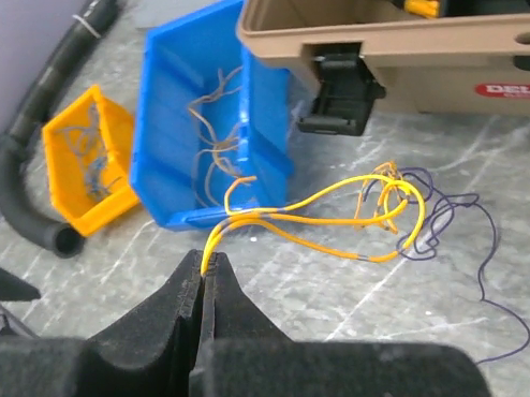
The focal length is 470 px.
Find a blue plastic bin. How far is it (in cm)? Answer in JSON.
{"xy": [192, 48], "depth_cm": 58.9}
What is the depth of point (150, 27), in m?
0.688
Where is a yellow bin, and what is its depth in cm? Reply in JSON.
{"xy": [82, 158], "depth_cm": 72.6}
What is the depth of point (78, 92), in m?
0.819
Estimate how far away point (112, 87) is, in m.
0.771
